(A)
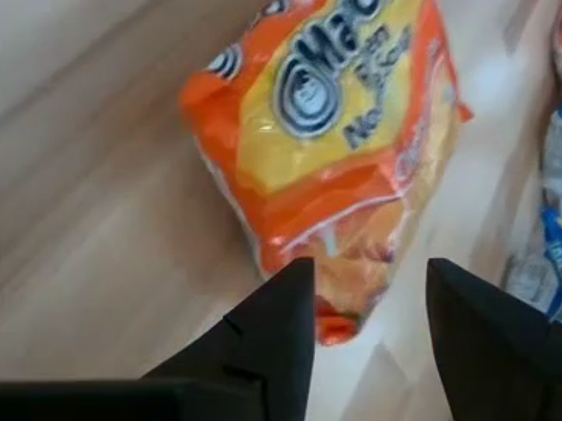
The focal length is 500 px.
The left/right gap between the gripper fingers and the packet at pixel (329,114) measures 0.9 cm left.
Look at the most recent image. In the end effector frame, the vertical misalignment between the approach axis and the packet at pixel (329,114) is 2.9 cm up.
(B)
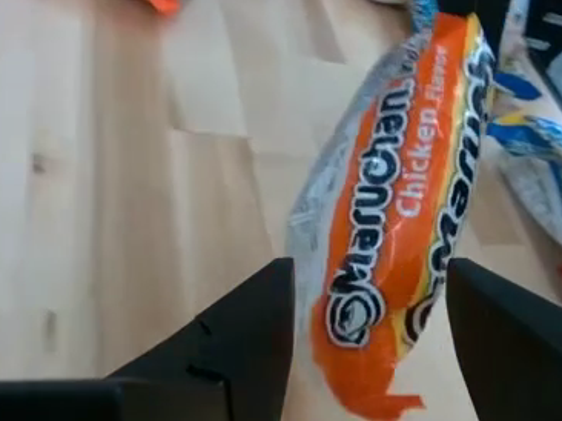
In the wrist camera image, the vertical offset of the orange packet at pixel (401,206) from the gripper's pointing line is 1.4 cm up.
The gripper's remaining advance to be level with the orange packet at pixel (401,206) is 1.1 cm.
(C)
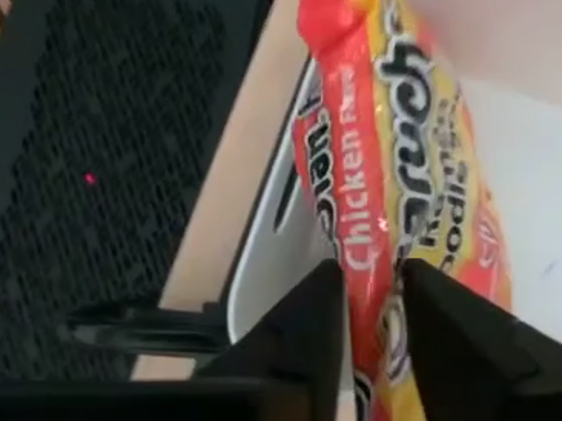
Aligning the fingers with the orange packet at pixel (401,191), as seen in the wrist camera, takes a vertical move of 2.2 cm up.
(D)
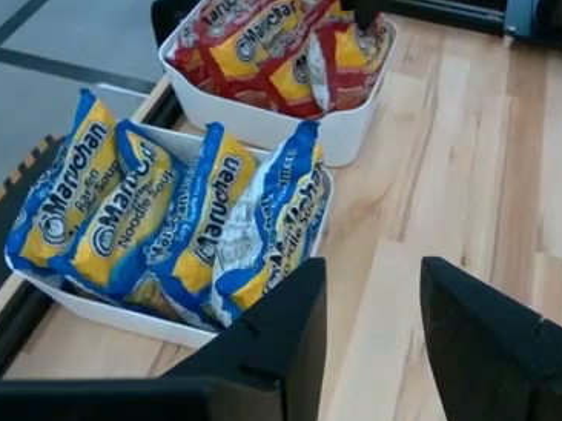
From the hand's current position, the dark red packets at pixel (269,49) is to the left.
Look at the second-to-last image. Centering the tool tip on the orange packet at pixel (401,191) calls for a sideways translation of 0.5 cm right.
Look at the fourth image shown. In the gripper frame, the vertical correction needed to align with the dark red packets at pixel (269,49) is 2.4 cm up.
